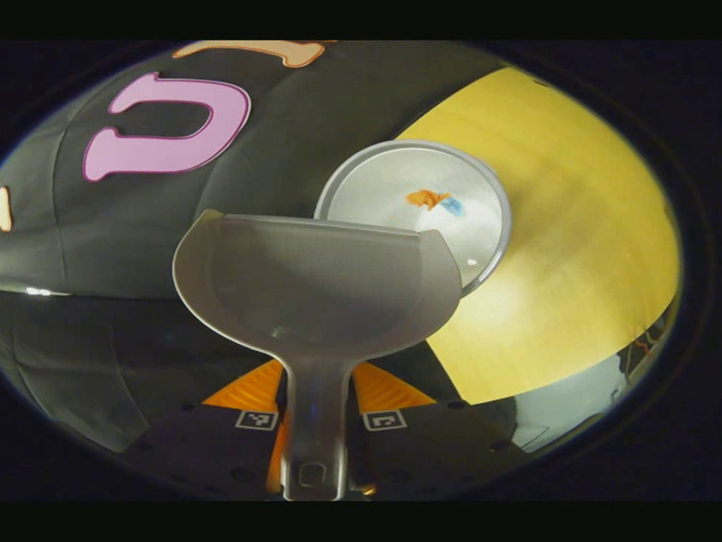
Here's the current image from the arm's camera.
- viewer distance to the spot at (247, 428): 56 millimetres
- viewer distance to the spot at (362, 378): 111 millimetres
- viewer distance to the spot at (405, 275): 180 millimetres
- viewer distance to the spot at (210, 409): 61 millimetres
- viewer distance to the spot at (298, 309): 156 millimetres
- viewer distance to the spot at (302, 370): 105 millimetres
